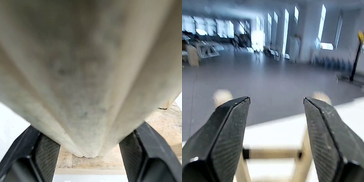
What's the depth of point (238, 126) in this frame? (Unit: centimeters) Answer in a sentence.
By my estimate, point (238, 126) is 7.7 cm from the camera.
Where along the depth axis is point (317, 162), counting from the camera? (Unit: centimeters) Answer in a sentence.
The camera depth at point (317, 162) is 6.8 cm.
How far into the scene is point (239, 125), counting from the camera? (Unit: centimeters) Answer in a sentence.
Seen from the camera, point (239, 125) lies at a depth of 7.9 cm.
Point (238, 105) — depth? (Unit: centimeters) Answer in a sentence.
The depth of point (238, 105) is 8.0 cm.
